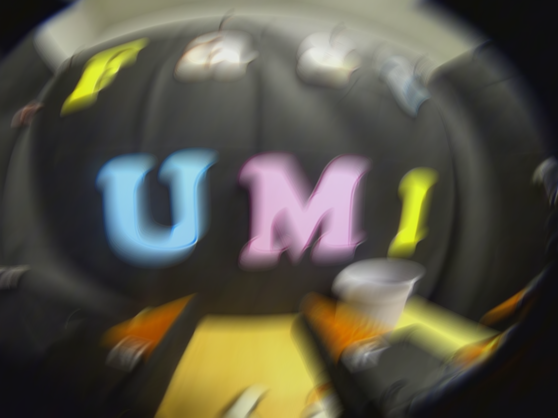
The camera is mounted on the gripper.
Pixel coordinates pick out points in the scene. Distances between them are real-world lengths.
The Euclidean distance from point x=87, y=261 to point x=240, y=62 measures 87.5 cm.
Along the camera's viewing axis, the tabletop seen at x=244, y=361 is 41.1 cm out.
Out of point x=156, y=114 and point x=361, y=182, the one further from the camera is point x=361, y=182.
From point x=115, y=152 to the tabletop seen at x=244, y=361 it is 76.1 cm.
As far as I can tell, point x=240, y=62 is 46.8 cm from the camera.
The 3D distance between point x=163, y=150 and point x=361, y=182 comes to 56.4 cm.
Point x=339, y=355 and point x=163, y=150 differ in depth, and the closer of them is point x=339, y=355.
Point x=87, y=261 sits 43.3 cm from the camera.
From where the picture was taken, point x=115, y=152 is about 42.6 cm away.
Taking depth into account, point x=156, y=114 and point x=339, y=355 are 64.0 cm apart.
